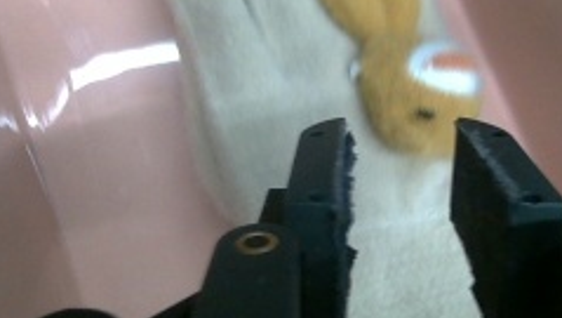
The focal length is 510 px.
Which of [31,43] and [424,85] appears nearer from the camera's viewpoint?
[424,85]

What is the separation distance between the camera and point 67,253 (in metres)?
0.184

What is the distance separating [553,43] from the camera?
0.173 metres

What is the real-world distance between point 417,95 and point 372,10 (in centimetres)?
3.8

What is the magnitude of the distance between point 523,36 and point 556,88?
0.025 metres

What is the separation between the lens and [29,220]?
17.4 centimetres

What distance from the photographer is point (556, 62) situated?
17.4cm

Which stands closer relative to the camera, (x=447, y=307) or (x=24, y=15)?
(x=447, y=307)

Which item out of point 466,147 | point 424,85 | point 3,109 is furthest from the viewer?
point 3,109

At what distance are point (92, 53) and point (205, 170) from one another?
0.235 ft

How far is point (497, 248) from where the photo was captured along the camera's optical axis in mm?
76

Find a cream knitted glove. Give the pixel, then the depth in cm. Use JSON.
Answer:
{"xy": [262, 60], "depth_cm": 16.1}

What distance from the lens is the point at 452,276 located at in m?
0.151

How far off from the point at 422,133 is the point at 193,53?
0.076m

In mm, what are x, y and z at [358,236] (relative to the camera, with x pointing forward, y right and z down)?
(148, 23, 22)

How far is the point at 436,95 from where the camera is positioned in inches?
5.71

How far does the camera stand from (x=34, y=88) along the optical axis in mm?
192

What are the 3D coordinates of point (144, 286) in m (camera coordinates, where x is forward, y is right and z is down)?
(0.185, -0.045, 0.043)
